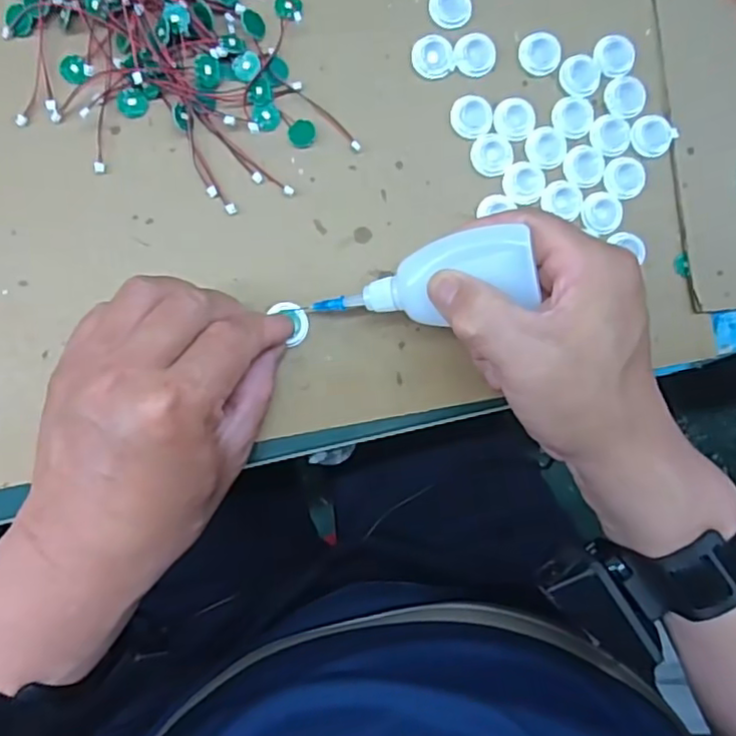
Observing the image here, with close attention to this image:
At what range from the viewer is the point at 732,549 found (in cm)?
27.8

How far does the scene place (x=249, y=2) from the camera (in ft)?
1.100

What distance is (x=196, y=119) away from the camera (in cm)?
33.0

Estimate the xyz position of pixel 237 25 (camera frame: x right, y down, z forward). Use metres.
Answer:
(-0.068, -0.179, 0.330)

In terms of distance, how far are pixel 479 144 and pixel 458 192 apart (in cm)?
2.8

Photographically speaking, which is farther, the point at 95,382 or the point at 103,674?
the point at 103,674

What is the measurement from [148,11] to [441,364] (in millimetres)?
233

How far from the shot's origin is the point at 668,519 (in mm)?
276

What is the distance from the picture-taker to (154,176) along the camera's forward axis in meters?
0.328

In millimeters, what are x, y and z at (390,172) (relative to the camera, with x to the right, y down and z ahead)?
(12, -106, 342)

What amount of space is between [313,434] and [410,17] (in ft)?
0.766

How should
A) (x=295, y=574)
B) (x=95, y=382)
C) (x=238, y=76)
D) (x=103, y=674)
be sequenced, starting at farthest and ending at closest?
1. (x=295, y=574)
2. (x=238, y=76)
3. (x=103, y=674)
4. (x=95, y=382)

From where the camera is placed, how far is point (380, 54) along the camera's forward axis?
0.345 meters

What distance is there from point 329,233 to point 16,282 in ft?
0.528

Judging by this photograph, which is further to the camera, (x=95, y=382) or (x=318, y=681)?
(x=318, y=681)

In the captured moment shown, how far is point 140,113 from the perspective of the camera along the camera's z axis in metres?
0.330

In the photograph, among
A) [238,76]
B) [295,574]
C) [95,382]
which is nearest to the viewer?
[95,382]

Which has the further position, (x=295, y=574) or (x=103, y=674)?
(x=295, y=574)

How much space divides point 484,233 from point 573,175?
0.100 metres

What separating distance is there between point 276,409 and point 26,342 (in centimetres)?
13.0

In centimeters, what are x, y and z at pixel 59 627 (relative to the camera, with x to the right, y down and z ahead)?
(-12.8, 10.8, 26.3)

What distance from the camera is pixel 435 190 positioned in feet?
1.133

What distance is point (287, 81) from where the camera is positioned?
13.21 inches
